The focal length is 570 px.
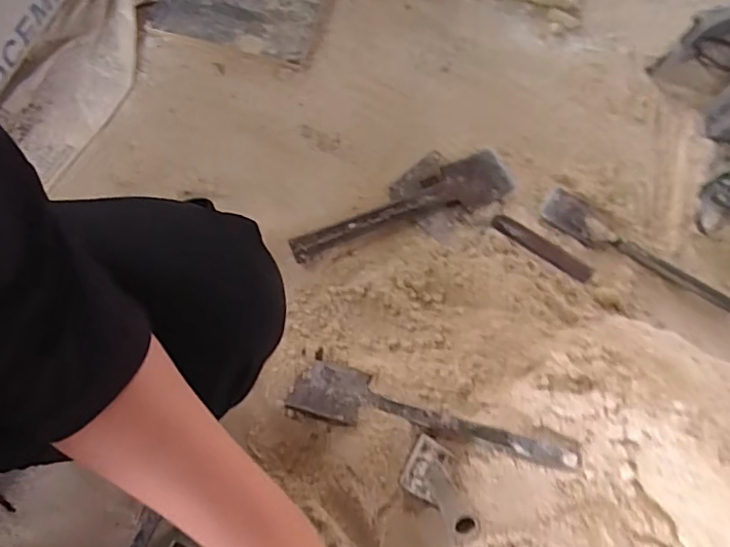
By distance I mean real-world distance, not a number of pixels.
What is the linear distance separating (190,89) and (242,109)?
8.3 cm

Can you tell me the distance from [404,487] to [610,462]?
21.4 centimetres

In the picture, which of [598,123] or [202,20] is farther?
[598,123]

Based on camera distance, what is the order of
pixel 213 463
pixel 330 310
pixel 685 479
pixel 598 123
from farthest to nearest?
pixel 598 123, pixel 330 310, pixel 685 479, pixel 213 463

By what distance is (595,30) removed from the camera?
974 mm

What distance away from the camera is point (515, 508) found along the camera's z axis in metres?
0.64

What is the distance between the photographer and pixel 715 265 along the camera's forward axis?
0.89 meters

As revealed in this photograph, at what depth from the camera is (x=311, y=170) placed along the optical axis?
816 millimetres

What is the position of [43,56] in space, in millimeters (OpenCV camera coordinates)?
(-482, -326, 790)

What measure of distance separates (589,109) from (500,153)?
0.17 m

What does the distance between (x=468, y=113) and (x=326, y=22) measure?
10.27 inches

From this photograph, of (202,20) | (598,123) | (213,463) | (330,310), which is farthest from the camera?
(598,123)

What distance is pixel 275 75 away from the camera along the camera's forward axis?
83.6 centimetres

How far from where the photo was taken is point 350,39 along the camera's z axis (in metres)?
0.88

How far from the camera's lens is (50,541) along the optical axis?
2.049ft

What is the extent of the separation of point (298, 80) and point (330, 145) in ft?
0.39

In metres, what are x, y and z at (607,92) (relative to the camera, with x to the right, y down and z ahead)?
(0.368, -0.283, 0.938)

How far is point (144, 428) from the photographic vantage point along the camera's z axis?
11.53 inches

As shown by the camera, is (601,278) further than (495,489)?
Yes

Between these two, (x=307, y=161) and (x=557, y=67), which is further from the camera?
(x=557, y=67)

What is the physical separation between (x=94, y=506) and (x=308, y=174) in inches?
19.88

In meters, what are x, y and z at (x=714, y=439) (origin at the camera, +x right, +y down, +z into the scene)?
(0.318, 0.153, 0.591)

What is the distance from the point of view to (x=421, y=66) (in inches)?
35.56
